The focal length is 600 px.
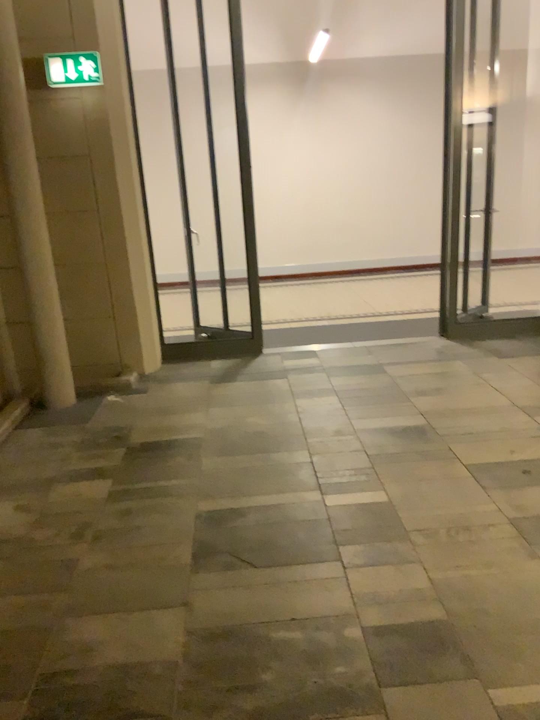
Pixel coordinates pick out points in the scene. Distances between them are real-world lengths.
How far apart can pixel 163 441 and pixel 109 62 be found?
8.85 ft

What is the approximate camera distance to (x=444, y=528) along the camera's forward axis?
8.21 ft

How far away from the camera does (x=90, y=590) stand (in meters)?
2.25

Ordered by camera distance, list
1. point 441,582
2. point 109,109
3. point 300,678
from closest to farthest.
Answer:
point 300,678 → point 441,582 → point 109,109

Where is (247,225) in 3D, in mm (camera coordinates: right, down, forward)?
(-175, -1044, 4914)

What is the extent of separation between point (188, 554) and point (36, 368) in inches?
106

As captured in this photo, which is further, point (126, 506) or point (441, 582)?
point (126, 506)

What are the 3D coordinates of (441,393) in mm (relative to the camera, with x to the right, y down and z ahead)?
(1139, 275, 3945)

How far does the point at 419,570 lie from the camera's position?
88.7 inches

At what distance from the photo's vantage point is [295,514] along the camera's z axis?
8.84 ft

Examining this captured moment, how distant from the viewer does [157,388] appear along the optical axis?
4.43m

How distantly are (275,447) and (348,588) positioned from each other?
4.11 ft

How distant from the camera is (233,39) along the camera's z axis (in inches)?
178

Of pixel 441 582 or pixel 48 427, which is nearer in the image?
pixel 441 582

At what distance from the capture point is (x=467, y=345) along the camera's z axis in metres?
4.91

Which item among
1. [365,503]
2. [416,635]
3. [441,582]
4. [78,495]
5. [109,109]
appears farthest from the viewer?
[109,109]

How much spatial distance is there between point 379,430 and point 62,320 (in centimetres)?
262

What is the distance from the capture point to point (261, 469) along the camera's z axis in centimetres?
313

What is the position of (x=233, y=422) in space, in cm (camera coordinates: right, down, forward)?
(-22, 44, 375)

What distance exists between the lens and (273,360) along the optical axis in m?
4.85

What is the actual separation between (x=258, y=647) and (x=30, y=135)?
3763 mm

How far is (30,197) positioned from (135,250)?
3.24 ft

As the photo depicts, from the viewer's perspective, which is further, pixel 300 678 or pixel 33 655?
pixel 33 655
